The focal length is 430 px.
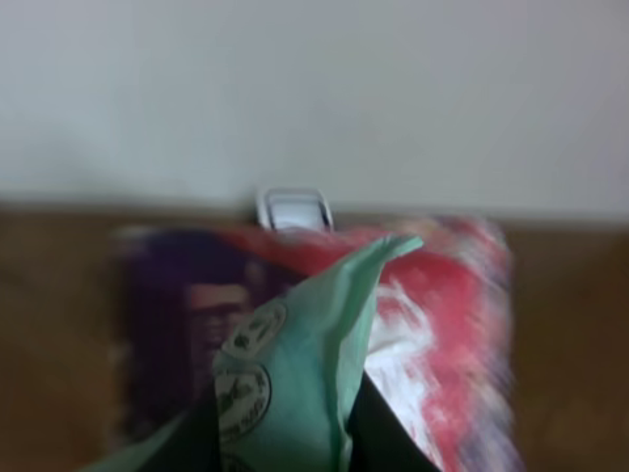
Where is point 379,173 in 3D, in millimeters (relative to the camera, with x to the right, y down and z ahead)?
(86, -84, 584)

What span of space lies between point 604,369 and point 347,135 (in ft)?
1.539

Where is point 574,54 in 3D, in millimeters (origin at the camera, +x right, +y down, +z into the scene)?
(294, -206, 507)

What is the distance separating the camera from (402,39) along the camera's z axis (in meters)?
0.430

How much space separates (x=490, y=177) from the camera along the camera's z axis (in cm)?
65.7

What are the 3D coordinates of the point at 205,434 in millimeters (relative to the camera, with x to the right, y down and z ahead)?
(-17, 30, 64)

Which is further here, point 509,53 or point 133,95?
point 509,53

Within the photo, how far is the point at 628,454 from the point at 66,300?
0.655m

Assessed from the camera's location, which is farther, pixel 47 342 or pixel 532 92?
pixel 532 92

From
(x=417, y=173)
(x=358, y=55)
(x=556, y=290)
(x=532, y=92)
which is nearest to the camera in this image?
(x=358, y=55)

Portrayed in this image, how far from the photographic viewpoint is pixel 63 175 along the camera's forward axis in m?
0.444

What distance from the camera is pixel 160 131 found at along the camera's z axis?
43.5cm

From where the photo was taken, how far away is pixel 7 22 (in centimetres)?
31.6

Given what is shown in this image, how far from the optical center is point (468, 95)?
513mm

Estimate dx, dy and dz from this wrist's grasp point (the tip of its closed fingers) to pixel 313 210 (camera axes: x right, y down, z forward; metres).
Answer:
(0.007, -0.062, 0.383)

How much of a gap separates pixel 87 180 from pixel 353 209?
1.166 ft

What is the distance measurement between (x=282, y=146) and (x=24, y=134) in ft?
0.881

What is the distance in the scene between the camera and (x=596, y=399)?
564 millimetres

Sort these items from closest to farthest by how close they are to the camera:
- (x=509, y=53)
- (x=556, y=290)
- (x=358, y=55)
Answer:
(x=358, y=55)
(x=509, y=53)
(x=556, y=290)

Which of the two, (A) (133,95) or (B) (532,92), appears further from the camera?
(B) (532,92)

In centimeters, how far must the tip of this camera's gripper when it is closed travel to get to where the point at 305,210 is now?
38.5

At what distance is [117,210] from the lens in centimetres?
48.6

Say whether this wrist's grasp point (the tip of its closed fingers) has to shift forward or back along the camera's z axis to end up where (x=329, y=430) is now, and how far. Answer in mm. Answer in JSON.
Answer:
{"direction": "back", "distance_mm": 22}

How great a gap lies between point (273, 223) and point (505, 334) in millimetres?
350

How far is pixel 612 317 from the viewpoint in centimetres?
67.8

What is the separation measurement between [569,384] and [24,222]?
0.680m

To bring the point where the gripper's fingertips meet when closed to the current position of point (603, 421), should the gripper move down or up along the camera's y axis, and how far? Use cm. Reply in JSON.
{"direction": "down", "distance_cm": 19.2}
